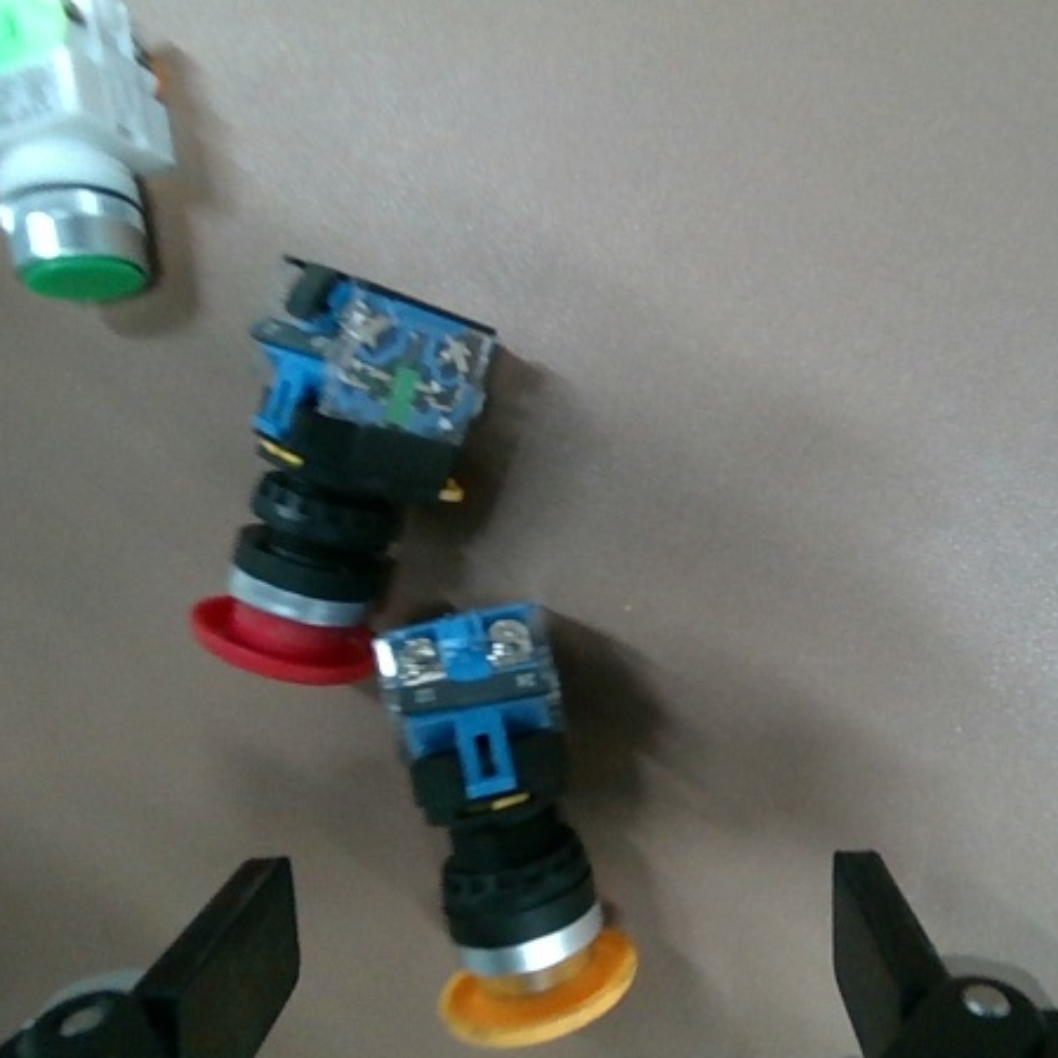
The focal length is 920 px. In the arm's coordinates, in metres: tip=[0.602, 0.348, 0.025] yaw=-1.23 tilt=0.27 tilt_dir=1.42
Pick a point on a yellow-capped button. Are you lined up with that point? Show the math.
Yellow-capped button: pixel (496, 854)
Going straight down, the gripper lands at: (570, 866)
Offset right in the image ~ -0.011 m
Offset up in the image ~ 0.004 m
Image right, in the arm's axes = (cos(yaw), sin(yaw)) = (cos(-1.23), sin(-1.23)) = (0.334, -0.942)
Image up, in the arm's axes = (-sin(yaw), cos(yaw)) = (0.942, 0.334)
Move = offset right * image right + offset up * image up = -0.011 * (0.334, -0.942) + 0.004 * (0.942, 0.334) = (0.000, 0.012) m
Goal = tip + move = (0.602, 0.348) + (0.000, 0.012) = (0.602, 0.360) m
Length of the move = sqrt(0.000**2 + 0.012**2) = 0.012 m
Lined up (within 0.02 m)? 0.012 < 0.02, so yes
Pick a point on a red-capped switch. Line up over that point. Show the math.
Red-capped switch: pixel (335, 479)
Going straight down, the gripper lands at: (570, 866)
Offset right in the image ~ -0.040 m
Offset up in the image ~ 0.072 m
Image right, in the arm's axes = (cos(yaw), sin(yaw)) = (cos(-1.23), sin(-1.23)) = (0.334, -0.942)
Image up, in the arm's axes = (-sin(yaw), cos(yaw)) = (0.942, 0.334)
Move = offset right * image right + offset up * image up = -0.040 * (0.334, -0.942) + 0.072 * (0.942, 0.334) = (0.054, 0.062) m
Goal = tip + move = (0.602, 0.348) + (0.054, 0.062) = (0.656, 0.410) m
Length of the move = sqrt(0.054**2 + 0.062**2) = 0.082 m
Already lined up (within 0.02 m)? 0.082 >= 0.02, so no
